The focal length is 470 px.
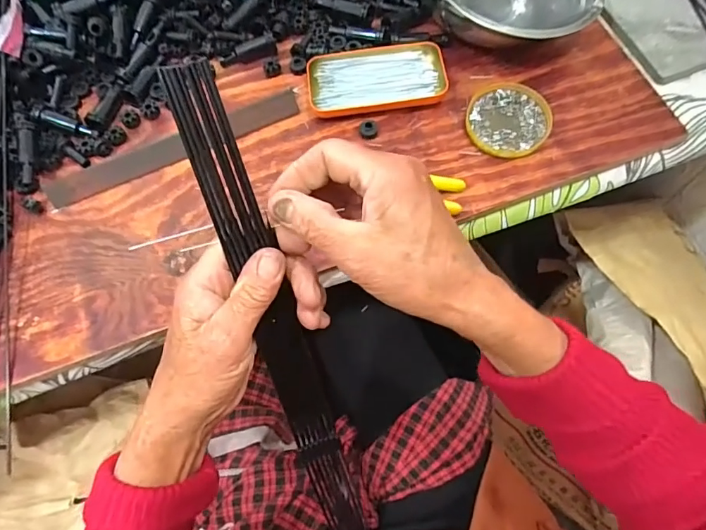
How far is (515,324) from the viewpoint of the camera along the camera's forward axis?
0.791 ft

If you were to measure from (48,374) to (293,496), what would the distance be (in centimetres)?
26.8

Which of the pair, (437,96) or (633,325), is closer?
(437,96)

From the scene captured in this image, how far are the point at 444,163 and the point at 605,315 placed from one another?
0.362 meters

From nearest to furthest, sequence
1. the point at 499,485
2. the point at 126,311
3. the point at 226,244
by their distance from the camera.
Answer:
the point at 226,244, the point at 126,311, the point at 499,485

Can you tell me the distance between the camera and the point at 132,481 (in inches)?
10.40

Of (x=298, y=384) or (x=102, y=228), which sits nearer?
(x=102, y=228)

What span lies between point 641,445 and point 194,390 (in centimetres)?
24.8

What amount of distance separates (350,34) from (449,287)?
1.341ft

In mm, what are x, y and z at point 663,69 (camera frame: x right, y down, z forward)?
(350, -220, 528)

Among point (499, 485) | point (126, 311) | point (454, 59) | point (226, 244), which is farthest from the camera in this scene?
point (454, 59)

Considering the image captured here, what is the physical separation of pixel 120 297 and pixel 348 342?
27.8 centimetres

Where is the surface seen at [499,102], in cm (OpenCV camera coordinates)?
(15.6, -17.3, 49.9)

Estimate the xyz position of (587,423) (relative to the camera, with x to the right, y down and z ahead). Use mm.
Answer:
(131, 89, 262)

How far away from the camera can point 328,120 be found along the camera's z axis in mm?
505

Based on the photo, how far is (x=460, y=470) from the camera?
1.583 feet

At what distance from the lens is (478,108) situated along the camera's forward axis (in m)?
0.496

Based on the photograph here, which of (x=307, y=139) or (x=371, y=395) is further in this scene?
(x=371, y=395)

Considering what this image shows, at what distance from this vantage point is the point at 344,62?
0.522 m

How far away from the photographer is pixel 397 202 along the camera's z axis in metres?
0.234

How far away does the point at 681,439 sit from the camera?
0.259m

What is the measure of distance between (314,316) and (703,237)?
0.811 metres

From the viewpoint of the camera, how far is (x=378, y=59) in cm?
51.8
